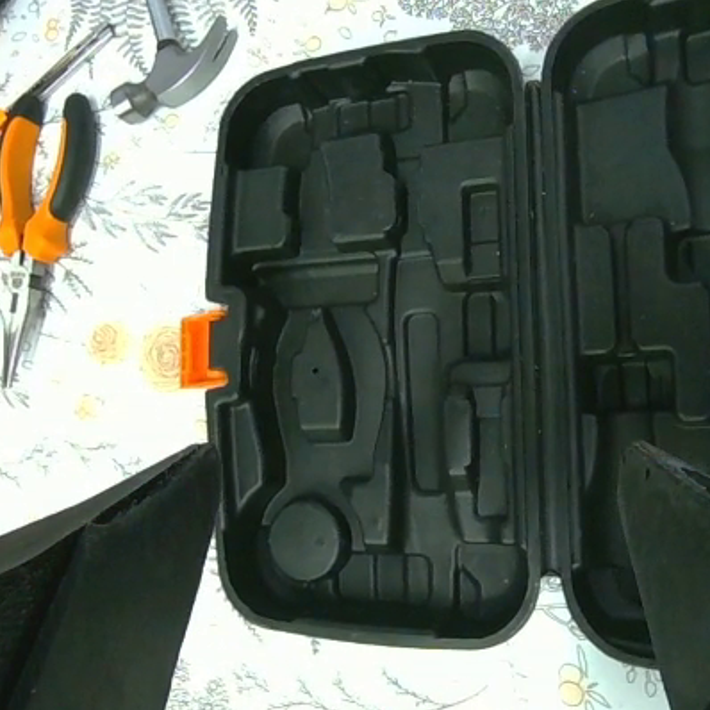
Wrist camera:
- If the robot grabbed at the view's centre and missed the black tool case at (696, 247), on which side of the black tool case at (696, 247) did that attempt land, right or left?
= left
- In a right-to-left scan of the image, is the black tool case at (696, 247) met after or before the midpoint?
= before
